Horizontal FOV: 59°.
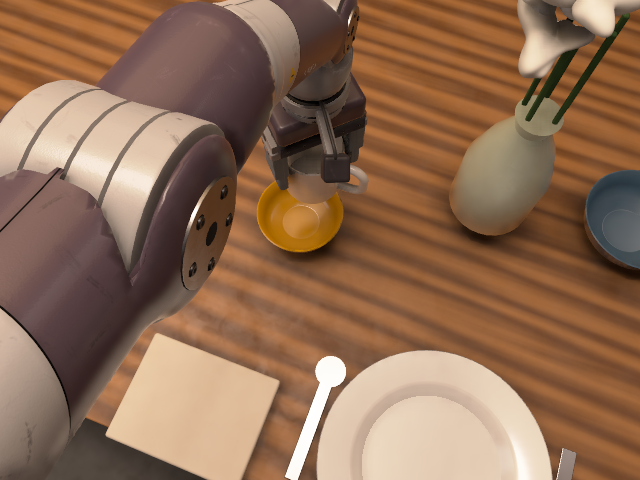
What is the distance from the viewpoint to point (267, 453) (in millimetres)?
698

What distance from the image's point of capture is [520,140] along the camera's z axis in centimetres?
61.8

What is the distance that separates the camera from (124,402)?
71.1 centimetres

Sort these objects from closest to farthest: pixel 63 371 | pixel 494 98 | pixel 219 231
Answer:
pixel 63 371 → pixel 219 231 → pixel 494 98

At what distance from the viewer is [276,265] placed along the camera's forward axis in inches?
31.23

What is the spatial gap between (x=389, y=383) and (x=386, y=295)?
12.3 cm

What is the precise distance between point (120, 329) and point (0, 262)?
0.147 feet

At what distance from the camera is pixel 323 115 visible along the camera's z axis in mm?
495

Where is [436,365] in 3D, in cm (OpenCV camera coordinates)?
(14.9, 16.0, 71.9)

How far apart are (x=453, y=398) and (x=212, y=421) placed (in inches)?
12.01

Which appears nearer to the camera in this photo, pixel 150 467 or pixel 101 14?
pixel 101 14

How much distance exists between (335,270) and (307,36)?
0.47 metres

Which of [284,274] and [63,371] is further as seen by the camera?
[284,274]

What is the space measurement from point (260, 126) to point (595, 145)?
745mm

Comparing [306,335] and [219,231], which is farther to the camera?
[306,335]

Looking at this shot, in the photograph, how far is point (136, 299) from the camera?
0.20 m

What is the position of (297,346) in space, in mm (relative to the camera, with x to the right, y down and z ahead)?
(-30, 142, 749)

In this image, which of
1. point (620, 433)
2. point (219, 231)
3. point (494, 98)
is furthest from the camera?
point (494, 98)

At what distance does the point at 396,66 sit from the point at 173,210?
790 millimetres

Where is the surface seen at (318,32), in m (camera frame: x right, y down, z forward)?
(-0.001, -0.136, 0.370)

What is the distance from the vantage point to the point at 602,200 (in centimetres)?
81.4

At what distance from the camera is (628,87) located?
0.91 meters

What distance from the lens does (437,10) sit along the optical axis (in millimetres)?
972
